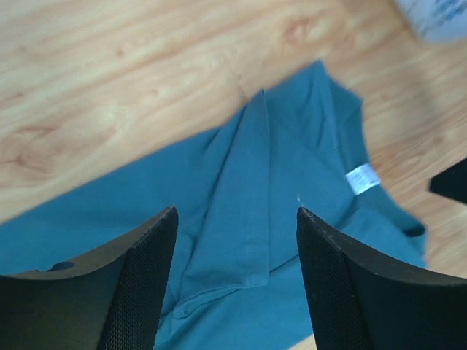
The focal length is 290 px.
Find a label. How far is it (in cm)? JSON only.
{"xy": [362, 179], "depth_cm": 31.2}
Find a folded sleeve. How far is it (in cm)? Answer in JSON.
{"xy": [244, 219], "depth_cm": 28.7}
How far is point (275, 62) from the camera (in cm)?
30.8
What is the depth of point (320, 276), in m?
0.106
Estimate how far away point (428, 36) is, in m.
0.313
